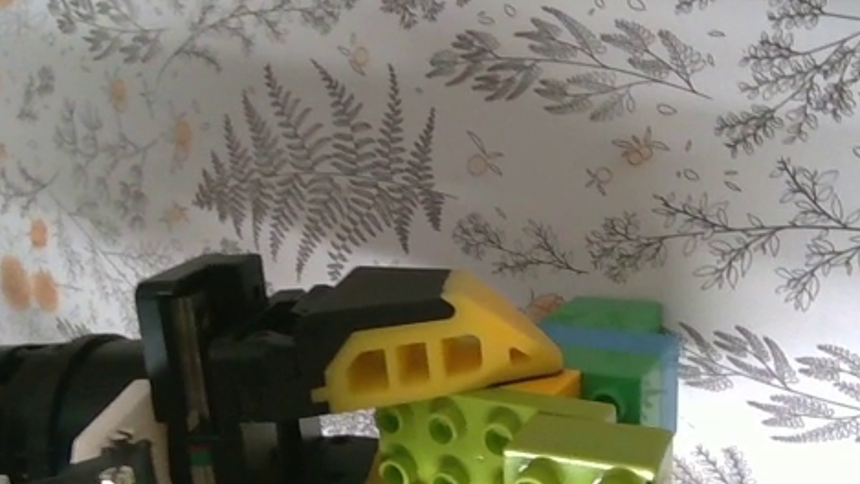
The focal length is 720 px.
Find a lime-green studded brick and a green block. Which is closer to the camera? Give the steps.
Lime-green studded brick: at (441, 446), depth ≈ 18.0 cm
Green block: at (624, 314), depth ≈ 24.5 cm
Compare the depths: 18.0 < 24.5
Answer: lime-green studded brick
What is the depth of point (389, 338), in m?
0.172
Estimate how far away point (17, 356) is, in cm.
20.1
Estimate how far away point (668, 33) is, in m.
0.236
